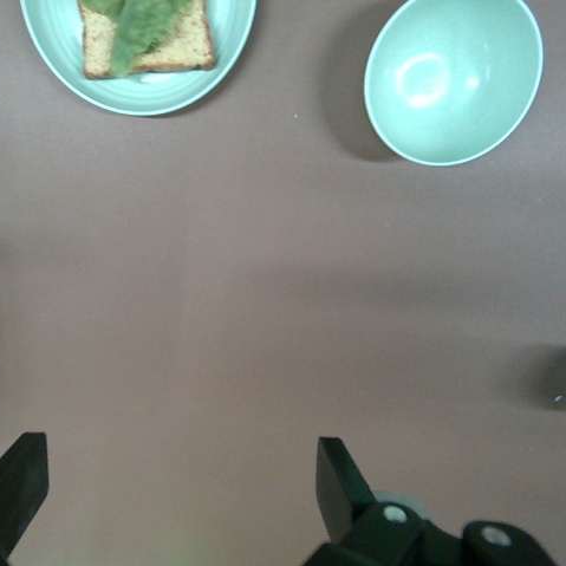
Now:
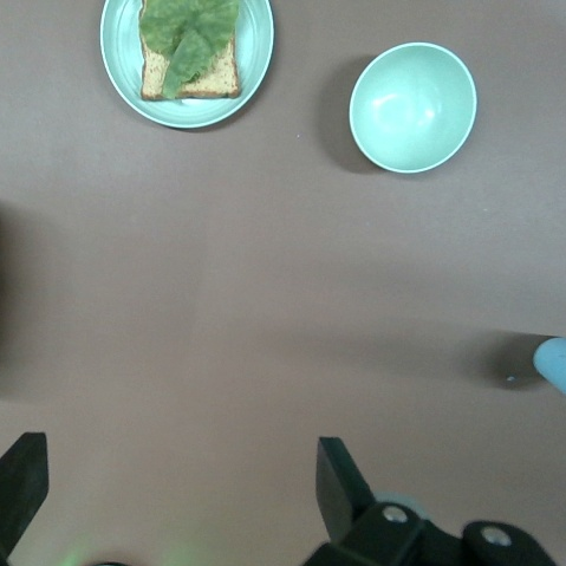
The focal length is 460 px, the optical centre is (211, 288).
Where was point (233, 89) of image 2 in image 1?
[206, 58]
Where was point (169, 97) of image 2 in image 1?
[121, 75]
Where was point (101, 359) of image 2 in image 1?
[71, 393]
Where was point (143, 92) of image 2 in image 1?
[86, 69]
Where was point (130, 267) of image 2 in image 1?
[95, 289]
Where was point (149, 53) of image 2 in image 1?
[89, 14]
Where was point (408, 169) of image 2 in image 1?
[441, 161]
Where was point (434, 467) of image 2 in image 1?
[461, 493]
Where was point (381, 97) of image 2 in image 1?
[406, 59]
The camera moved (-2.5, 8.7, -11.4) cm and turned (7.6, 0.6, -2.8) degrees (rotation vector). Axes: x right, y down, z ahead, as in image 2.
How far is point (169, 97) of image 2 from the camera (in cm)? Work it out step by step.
In image 1: (121, 75)
Lens distortion: small
With the camera's turn undone = (121, 75) rotated by (-7.6, -0.6, 2.8) degrees = (129, 141)
Shift in y = 141 - 97 = 44 px
Pixels from centre = 141 - 288 = -147 px
Depth = (focal length * move down - pixels from centre * move ahead) / shift = (460 * 8.7 - (-147) * (-11.4)) / 44 = (4002 - 1675.8) / 44 = 2326.2 / 44 = 52.9 cm
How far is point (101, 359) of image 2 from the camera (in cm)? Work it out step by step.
In image 1: (71, 393)
Lens distortion: small
With the camera's turn undone = (71, 393) rotated by (-7.6, -0.6, 2.8) degrees = (53, 453)
Shift in y = 453 - 359 = 94 px
Pixels from centre = 453 - 288 = 165 px
Depth = (focal length * move down - pixels from centre * move ahead) / shift = (460 * 8.7 - 165 * (-11.4)) / 94 = (4002 - (-1881)) / 94 = 5883 / 94 = 62.6 cm
